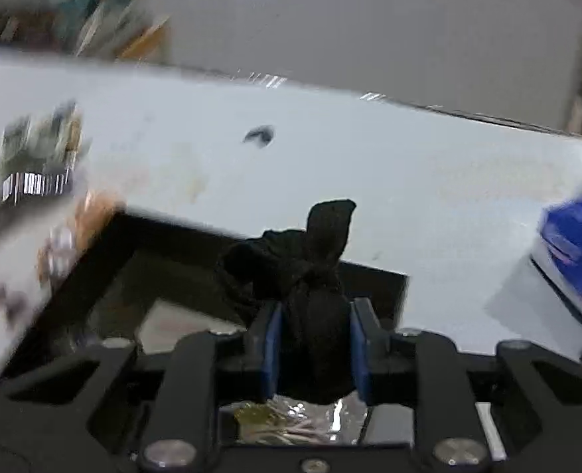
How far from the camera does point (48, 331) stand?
0.903ft

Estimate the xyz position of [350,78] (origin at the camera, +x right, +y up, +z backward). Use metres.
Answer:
(0.148, 0.394, -1.181)

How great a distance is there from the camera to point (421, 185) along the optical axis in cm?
41.0

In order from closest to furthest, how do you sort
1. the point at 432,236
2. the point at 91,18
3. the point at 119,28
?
the point at 432,236 → the point at 91,18 → the point at 119,28

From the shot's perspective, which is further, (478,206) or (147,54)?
(147,54)

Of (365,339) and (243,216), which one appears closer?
(365,339)

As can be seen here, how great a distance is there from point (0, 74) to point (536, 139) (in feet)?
2.478

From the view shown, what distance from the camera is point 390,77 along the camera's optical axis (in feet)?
3.719

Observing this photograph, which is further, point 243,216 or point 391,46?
point 391,46

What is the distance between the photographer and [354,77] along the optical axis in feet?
3.847

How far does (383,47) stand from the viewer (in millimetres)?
1086

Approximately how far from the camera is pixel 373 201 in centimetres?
40.5

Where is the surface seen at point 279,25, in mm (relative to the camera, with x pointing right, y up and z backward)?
(-34, 522, -1151)

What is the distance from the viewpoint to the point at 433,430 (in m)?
0.063

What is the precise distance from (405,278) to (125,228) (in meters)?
0.191

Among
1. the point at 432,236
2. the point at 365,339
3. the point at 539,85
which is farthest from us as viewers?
the point at 539,85

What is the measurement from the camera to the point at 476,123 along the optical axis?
0.462 m

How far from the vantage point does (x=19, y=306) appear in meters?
0.358

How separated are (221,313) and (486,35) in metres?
0.931

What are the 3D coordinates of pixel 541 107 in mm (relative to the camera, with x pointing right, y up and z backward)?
(592, 298, -1033)

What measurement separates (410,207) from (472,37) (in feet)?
2.553

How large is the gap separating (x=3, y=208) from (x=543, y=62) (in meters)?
1.063

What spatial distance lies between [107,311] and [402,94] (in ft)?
3.279
